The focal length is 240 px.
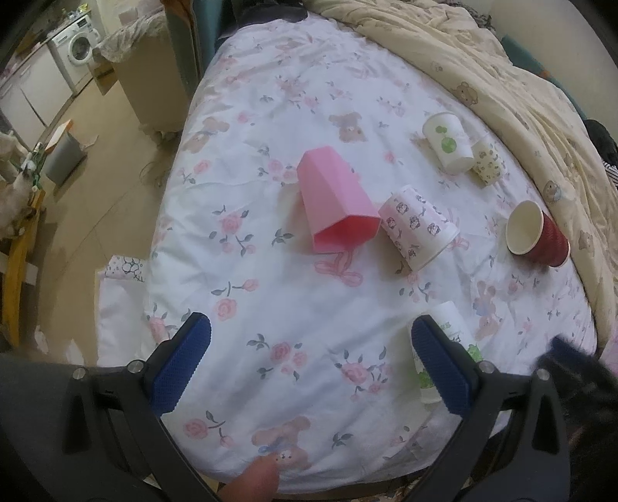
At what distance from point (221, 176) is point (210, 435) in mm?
254

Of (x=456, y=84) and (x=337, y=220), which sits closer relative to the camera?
(x=337, y=220)

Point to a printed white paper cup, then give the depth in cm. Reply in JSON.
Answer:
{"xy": [418, 226], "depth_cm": 20.3}

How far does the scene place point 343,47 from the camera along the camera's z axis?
0.403 meters

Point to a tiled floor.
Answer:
(96, 201)

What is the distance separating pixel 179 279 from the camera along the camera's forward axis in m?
0.192

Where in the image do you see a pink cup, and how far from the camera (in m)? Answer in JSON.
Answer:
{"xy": [336, 201], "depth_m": 0.193}

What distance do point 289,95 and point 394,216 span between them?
0.252 meters

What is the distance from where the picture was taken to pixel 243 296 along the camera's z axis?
204mm

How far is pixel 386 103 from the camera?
34.9 cm

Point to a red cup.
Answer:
(539, 235)

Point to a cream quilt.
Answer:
(502, 69)

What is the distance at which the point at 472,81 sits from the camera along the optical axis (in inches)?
13.41

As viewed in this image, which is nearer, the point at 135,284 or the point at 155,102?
the point at 135,284

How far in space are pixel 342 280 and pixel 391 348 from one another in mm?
85

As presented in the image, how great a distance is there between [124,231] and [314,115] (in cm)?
82.1

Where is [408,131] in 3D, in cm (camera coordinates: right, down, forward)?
(15.9, -19.0, 33.0)

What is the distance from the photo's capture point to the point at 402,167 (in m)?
0.296

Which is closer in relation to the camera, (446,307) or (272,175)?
(446,307)

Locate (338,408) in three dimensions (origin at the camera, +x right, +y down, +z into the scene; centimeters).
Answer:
(2.5, 14.4, 17.7)

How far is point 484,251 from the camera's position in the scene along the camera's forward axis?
0.871 feet

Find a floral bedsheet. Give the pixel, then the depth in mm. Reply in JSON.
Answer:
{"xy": [293, 293], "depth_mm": 214}

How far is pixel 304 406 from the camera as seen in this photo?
0.174 meters
